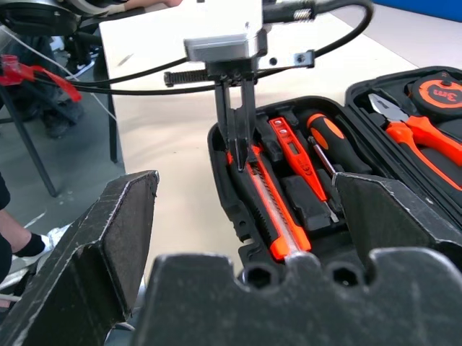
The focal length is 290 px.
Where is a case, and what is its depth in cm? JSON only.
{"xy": [363, 126], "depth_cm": 26.3}
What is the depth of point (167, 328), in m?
0.041
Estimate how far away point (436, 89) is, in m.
0.283
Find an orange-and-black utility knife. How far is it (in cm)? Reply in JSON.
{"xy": [286, 238], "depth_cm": 20.3}
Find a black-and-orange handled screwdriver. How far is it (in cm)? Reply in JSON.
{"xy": [328, 135], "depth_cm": 26.1}
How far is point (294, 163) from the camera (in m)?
0.248
